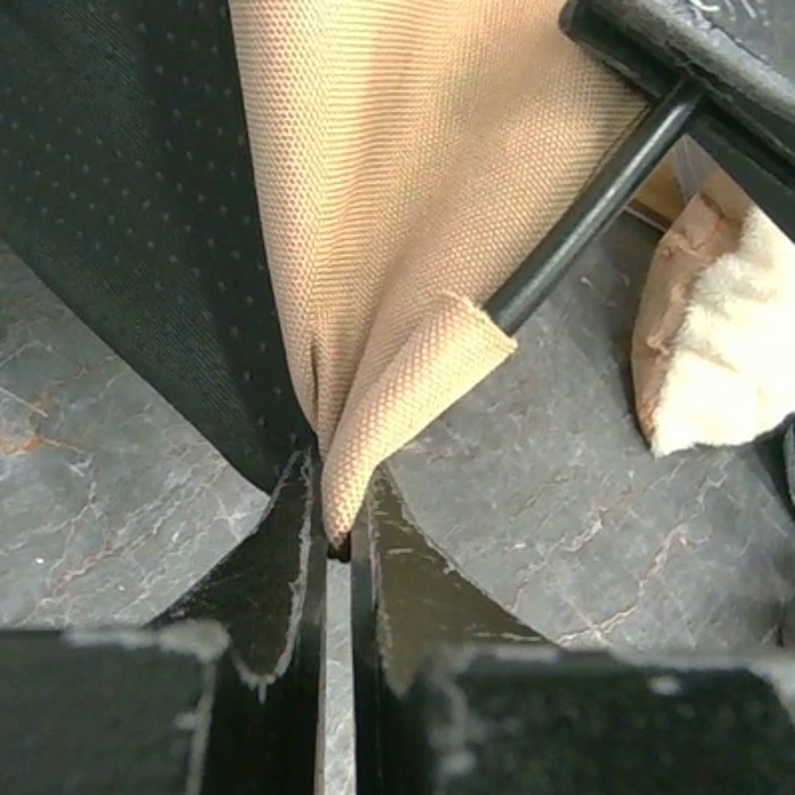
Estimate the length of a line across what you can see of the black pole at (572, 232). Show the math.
Real span ≈ 4.3 cm
Edge pixels: (499, 323), (694, 85)
Span in the image = √((694 - 499)² + (323 - 85)²) = 308 px
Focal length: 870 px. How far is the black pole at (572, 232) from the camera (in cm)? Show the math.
Distance = focal length × real span / span in the image = 870 × 4.3 / 308 = 12.1 cm
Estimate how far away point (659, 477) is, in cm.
49.9
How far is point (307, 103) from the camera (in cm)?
12.6
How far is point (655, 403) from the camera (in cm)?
50.1
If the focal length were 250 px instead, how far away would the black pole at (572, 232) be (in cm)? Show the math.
Distance = focal length × real span / span in the image = 250 × 4.3 / 308 = 3.5 cm
